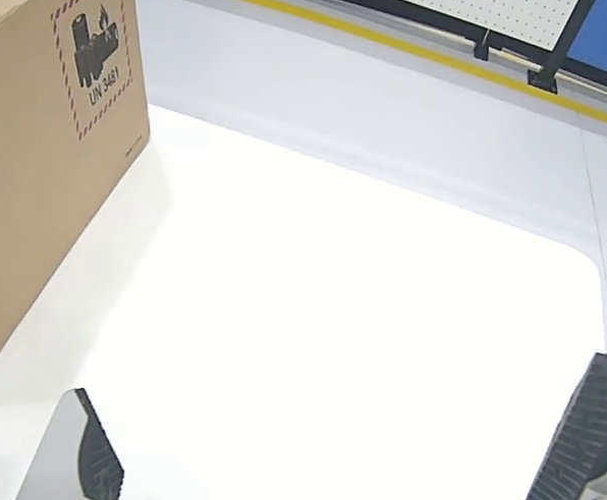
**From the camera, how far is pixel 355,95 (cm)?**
190

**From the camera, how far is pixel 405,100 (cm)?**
193

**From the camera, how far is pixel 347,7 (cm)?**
238

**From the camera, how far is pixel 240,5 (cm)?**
222

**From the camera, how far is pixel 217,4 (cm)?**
220

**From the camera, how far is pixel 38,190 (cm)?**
34

